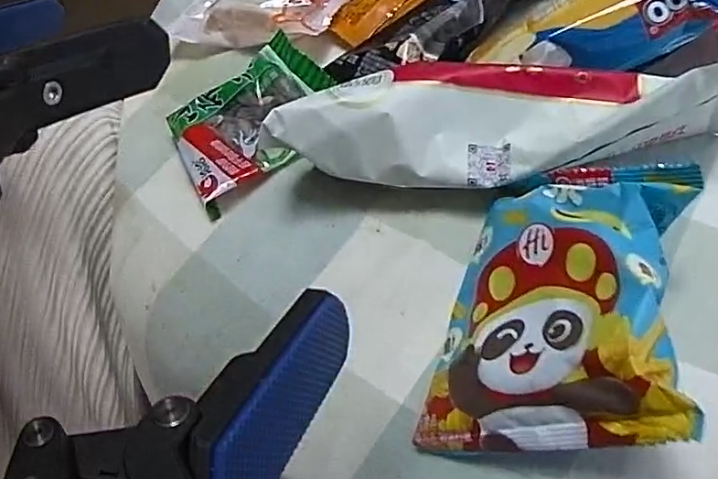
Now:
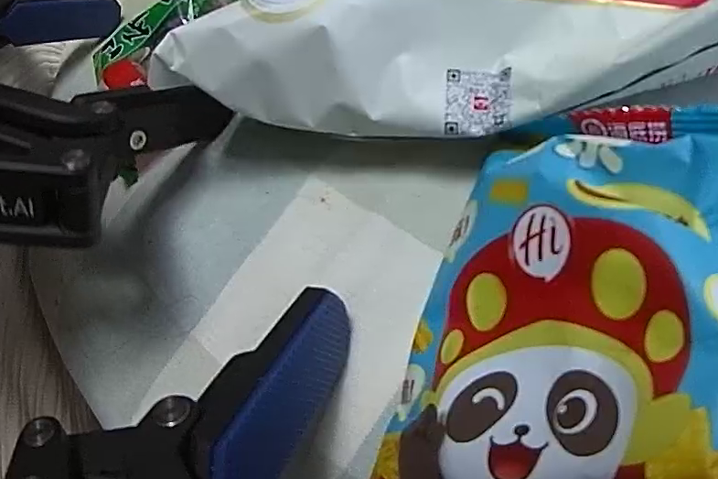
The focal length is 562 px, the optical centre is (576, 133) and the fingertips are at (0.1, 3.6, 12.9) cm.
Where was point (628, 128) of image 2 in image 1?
[585, 180]
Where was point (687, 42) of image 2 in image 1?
[623, 127]
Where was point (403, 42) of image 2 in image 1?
[439, 125]
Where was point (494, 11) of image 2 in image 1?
[498, 106]
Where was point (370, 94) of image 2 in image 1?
[419, 159]
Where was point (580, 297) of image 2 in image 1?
[559, 272]
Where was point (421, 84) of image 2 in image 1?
[451, 153]
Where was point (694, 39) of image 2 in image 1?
[628, 125]
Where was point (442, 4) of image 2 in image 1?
[464, 100]
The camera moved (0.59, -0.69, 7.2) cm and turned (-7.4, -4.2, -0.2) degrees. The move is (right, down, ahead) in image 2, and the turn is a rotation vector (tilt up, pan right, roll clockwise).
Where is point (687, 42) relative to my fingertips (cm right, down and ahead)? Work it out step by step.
Same point in image 1: (623, 127)
Lens distortion: too large to triangulate
Depth ~ 12.8 cm
Right of the camera = (x - centre x) * depth / focal length = (687 - 576) * 12.8 / 562 = 2.5 cm
Down from the camera = (y - centre y) * depth / focal length = (42 - 133) * 12.8 / 562 = -2.1 cm
Offset = (right, down, depth) - fingertips = (2.5, -2.1, 12.8) - (0.1, 3.6, 12.9) = (2.4, -5.7, -0.1) cm
Would the fingertips close on that exact spot? no
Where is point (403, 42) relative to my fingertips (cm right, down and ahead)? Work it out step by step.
Same point in image 1: (439, 125)
Lens distortion: small
Corrected for the turn = (439, 125) rotated by (7.4, 4.2, 0.2) degrees = (481, 52)
Shift in x = 481 - 403 = 78 px
Pixels from centre = 481 - 576 = -95 px
Depth = (focal length * move right - pixels from centre * move ahead) / shift = (562 * 0.59 - (-95) * 7.2) / 78 = (331.58 - (-684)) / 78 = 1015.58 / 78 = 13.0 cm
Right of the camera ~ -4.2 cm
Down from the camera ~ -2.2 cm
Offset = (right, down, depth) - fingertips = (-4.2, -2.2, 13.0) - (0.1, 3.6, 12.9) = (-4.3, -5.8, 0.1) cm
Would the fingertips close on that exact spot? no
